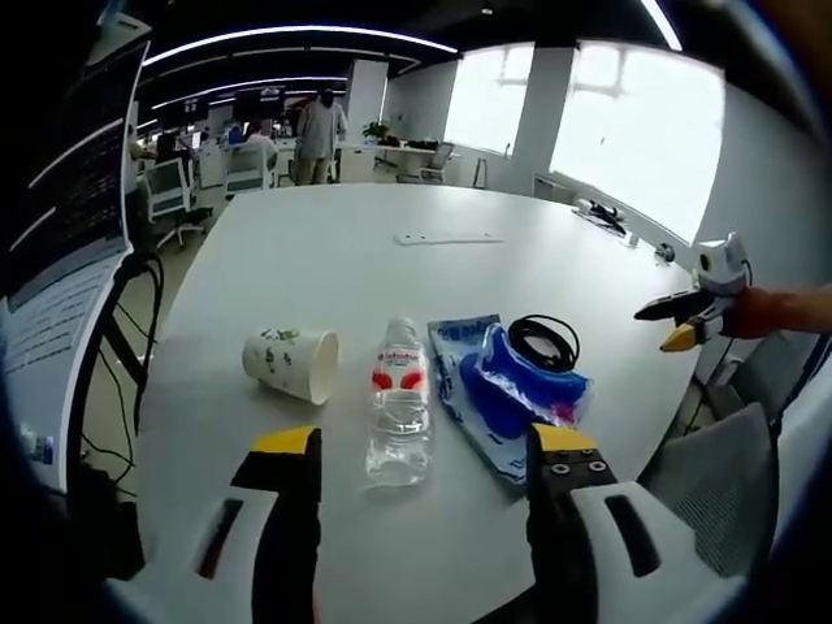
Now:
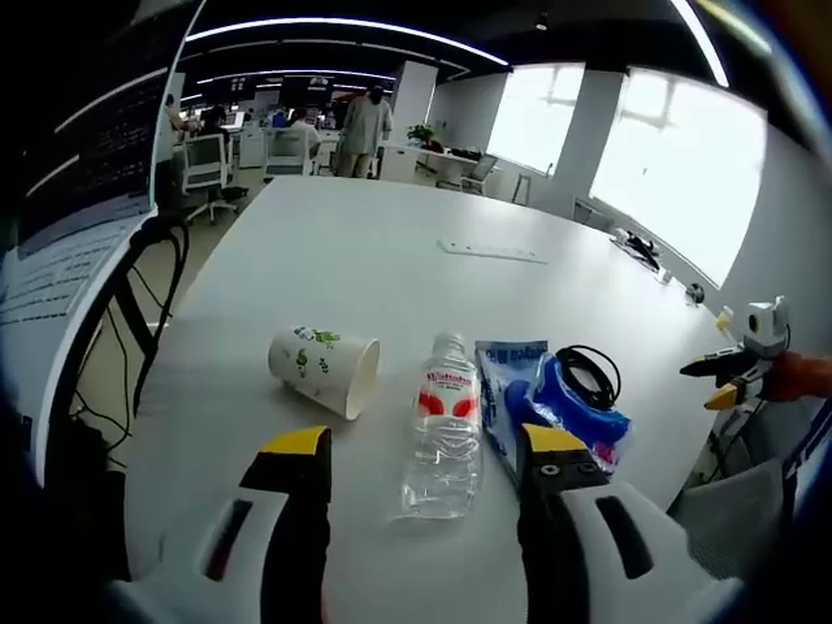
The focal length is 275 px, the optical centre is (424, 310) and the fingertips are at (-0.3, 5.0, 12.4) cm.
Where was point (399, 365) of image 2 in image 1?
[360, 353]
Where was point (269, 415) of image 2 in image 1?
[250, 412]
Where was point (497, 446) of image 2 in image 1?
[453, 415]
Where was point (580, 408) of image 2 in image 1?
[531, 372]
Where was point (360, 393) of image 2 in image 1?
[326, 380]
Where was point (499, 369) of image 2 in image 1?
[452, 346]
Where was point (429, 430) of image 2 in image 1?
[385, 405]
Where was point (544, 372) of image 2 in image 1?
[492, 342]
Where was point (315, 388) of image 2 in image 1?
[282, 380]
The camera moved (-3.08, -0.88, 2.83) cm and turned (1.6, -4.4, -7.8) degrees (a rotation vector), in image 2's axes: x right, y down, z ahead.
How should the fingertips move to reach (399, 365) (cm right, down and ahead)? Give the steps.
Match in image 1: (360, 353)
Lens distortion: too large to triangulate
Depth by eye ~ 28.1 cm
Right of the camera ~ -2.6 cm
Down from the camera ~ 5.8 cm
From the fingertips = (right, down, depth) - fingertips = (-2.6, 5.8, 28.1) - (-0.3, 5.0, 12.4) = (-2.3, 0.8, 15.7) cm
Would the fingertips close on that exact spot? no
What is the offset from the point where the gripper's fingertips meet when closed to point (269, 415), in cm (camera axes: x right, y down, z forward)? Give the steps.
Match in image 1: (250, 412)
Lens distortion: too large to triangulate
Depth by eye ~ 19.8 cm
Right of the camera ~ -13.5 cm
Down from the camera ~ 9.1 cm
From the fingertips = (right, down, depth) - fingertips = (-13.5, 9.1, 19.8) - (-0.3, 5.0, 12.4) = (-13.2, 4.1, 7.4) cm
Would the fingertips close on that exact spot? no
